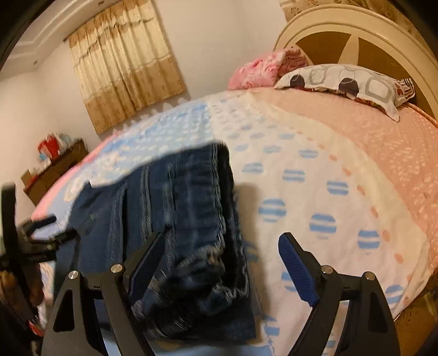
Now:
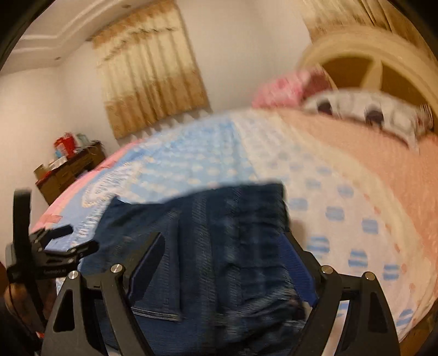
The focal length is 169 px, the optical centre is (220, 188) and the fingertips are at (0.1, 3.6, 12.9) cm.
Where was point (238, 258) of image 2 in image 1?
[173, 219]
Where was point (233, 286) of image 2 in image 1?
[169, 248]
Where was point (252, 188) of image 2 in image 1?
[191, 150]
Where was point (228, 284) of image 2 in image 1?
[167, 247]
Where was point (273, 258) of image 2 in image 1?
[207, 217]
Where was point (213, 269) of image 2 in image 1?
[153, 233]
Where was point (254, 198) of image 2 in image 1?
[189, 159]
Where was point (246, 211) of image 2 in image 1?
[182, 172]
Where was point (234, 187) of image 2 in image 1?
[177, 153]
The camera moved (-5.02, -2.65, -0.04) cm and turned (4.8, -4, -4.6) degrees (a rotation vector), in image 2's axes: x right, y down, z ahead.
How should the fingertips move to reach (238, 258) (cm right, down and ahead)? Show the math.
In image 1: (173, 219)
Lens distortion: small
With the camera's turn undone = (173, 219) rotated by (-4.8, 4, 4.6) degrees = (182, 230)
Shift in x = 182 - 238 = -56 px
Pixels from centre = 182 - 220 = -38 px
Depth = (focal length · move right - pixels from centre · move ahead) / shift = (169 · (-5.02) - (-38) · (-0.04)) / (-56) = (-848.38 - 1.52) / (-56) = -849.9 / (-56) = 15.2 cm
Right of the camera ≈ 1.8 cm
Down from the camera ≈ 6.8 cm
Offset = (right, down, depth) - fingertips = (1.8, 6.8, 15.2) - (0.1, 3.6, 12.9) = (1.7, 3.2, 2.3) cm
Would the fingertips close on that exact spot? no
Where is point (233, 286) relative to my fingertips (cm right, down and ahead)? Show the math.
In image 1: (169, 248)
Lens distortion: too large to triangulate
Depth ≈ 14.1 cm
Right of the camera ≈ 1.2 cm
Down from the camera ≈ 9.3 cm
Offset = (right, down, depth) - fingertips = (1.2, 9.3, 14.1) - (0.1, 3.6, 12.9) = (1.1, 5.7, 1.2) cm
Would the fingertips close on that exact spot? no
